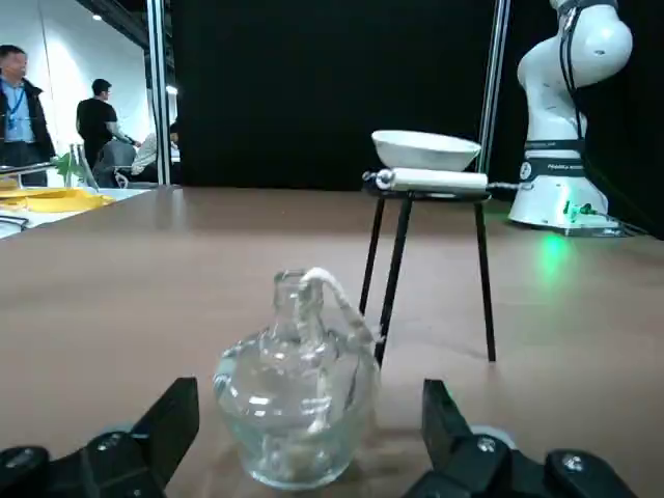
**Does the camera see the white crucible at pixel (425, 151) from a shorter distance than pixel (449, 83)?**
yes

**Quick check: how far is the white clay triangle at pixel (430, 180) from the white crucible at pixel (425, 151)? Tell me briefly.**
1.5 centimetres or so.

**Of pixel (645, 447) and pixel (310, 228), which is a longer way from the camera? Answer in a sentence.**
I'd go with pixel (310, 228).

